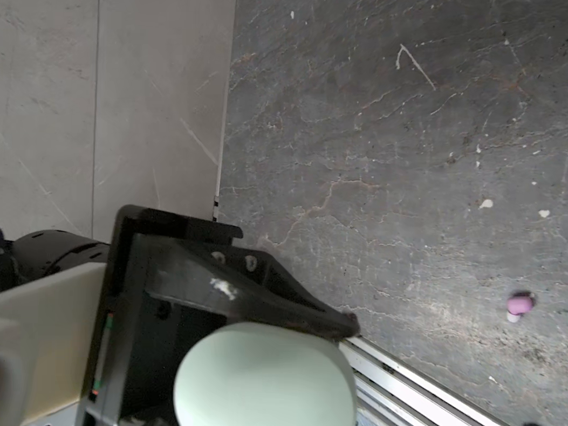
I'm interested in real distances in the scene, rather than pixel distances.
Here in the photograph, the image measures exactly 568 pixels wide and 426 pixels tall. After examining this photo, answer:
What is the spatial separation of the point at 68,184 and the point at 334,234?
43.6 cm

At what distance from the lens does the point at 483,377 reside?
333mm

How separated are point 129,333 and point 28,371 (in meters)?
0.04

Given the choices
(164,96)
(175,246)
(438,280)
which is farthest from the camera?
(164,96)

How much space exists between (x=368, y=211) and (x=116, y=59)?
1.550ft

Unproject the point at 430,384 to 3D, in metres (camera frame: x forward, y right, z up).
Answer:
(0.379, 0.166, -0.182)

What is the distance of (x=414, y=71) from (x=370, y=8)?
10.3 centimetres

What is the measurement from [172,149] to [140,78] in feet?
0.40

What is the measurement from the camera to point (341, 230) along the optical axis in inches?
18.88

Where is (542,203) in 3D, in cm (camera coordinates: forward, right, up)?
(29.4, 23.4, 0.8)

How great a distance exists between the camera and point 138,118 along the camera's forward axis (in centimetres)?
68.2

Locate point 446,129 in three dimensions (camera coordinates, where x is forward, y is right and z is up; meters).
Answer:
(0.364, 0.172, 0.083)

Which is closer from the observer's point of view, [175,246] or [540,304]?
[175,246]

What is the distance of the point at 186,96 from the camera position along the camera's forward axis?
72.3 cm

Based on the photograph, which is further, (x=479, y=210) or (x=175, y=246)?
(x=479, y=210)

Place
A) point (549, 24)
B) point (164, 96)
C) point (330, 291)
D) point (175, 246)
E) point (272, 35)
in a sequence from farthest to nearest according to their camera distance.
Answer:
1. point (164, 96)
2. point (272, 35)
3. point (330, 291)
4. point (549, 24)
5. point (175, 246)

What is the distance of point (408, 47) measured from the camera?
0.40 m

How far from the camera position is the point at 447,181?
36.3 centimetres

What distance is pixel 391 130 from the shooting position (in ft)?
1.37

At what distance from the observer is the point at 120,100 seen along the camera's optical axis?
659mm

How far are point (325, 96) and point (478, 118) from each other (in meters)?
0.22

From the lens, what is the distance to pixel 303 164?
1.747 ft

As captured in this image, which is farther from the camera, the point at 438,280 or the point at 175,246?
the point at 438,280
